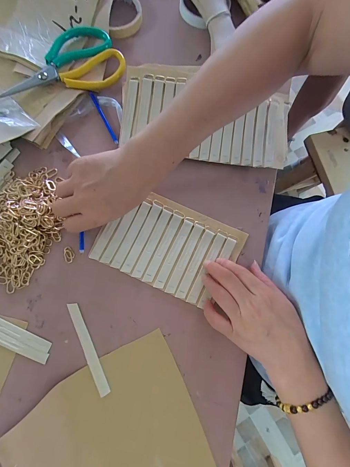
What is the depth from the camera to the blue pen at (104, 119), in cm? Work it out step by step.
Edges: (91, 91), (118, 144)
Actual size across the line of sight ≈ 9.1 cm
Apparent size = √((118 − 91)² + (144 − 91)²) = 59 px
Focal length ≈ 230 px
Depth = focal length × actual size / apparent size = 230 × 9.1 / 59 = 35.5 cm
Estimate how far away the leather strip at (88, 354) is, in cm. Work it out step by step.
Edges: (71, 303), (106, 395)
Actual size across the line of sight ≈ 12.2 cm
Apparent size = √((106 − 71)² + (395 − 303)²) = 98 px
Depth = focal length × actual size / apparent size = 230 × 12.2 / 98 = 28.6 cm
